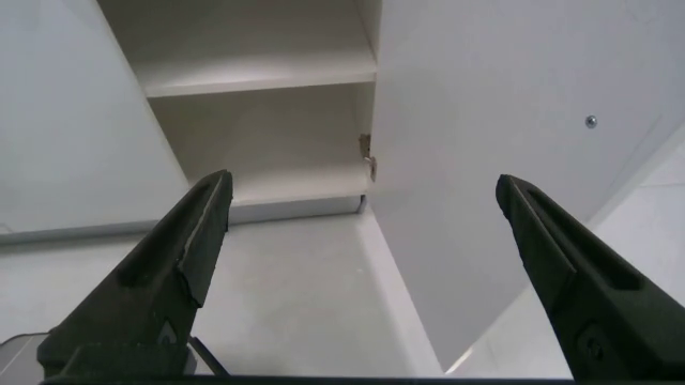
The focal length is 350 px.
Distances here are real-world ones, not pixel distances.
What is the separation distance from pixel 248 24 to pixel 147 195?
0.401m

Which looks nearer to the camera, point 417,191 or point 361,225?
point 417,191

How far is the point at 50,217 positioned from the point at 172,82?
445mm

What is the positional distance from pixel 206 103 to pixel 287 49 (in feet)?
1.312

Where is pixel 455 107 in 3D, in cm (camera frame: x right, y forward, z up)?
(12.7, 38.4, 9.0)

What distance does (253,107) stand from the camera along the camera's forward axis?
947 mm

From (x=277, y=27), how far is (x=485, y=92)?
49.9 centimetres

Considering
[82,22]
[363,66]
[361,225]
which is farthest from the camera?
[361,225]

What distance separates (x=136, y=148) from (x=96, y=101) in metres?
0.102

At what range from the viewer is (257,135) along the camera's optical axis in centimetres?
88.8

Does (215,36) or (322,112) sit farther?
(322,112)

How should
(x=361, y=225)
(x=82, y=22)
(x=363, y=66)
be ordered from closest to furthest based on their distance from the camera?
(x=82, y=22)
(x=363, y=66)
(x=361, y=225)

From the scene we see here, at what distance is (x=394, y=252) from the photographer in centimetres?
68.5

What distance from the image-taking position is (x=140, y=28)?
26.13 inches

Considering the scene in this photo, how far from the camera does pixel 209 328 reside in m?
0.700

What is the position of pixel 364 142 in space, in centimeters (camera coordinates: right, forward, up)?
(5.3, 74.9, 10.0)

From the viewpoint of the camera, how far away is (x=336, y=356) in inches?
26.31

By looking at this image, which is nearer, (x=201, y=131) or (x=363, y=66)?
(x=363, y=66)

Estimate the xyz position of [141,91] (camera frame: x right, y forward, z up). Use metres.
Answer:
(-0.306, 0.543, 0.152)

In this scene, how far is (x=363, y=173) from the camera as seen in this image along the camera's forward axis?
2.681ft

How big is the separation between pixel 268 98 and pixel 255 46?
1.042ft

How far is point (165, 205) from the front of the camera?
74.4 cm

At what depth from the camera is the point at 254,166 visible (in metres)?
0.831
